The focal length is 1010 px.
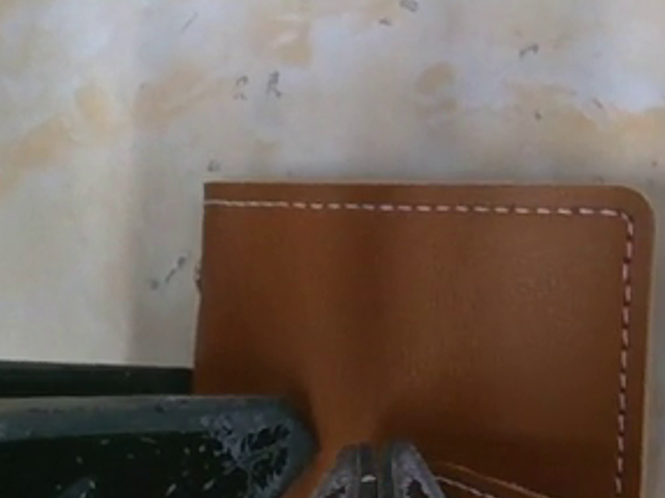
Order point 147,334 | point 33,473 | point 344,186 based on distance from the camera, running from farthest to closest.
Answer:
point 147,334
point 344,186
point 33,473

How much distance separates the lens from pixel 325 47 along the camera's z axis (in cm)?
17.3

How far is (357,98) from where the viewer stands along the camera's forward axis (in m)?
0.170

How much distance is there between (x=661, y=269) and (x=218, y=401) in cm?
6.8

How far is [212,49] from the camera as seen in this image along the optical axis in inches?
7.31

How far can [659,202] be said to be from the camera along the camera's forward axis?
0.145 metres

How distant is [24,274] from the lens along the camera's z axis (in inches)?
8.33

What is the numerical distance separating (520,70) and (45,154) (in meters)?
0.101

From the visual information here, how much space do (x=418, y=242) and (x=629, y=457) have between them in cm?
4.4

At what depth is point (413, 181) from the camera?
0.542 feet

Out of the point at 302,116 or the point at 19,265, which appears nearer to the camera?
the point at 302,116

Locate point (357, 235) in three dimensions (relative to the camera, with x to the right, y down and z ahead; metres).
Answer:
(0.004, -0.002, 0.155)

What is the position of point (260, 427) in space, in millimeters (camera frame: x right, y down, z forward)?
(-11, 27, 151)

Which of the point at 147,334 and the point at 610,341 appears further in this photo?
the point at 147,334

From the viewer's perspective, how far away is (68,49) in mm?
203

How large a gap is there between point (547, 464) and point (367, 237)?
4.4cm

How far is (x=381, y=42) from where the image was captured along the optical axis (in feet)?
0.551

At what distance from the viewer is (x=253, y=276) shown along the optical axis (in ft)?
0.535

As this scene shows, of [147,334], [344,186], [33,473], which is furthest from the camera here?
[147,334]

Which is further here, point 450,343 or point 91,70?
point 91,70

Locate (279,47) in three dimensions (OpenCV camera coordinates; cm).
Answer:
(-0.9, -3.5, 17.8)

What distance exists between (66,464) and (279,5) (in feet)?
0.287

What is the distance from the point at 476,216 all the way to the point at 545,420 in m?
0.031
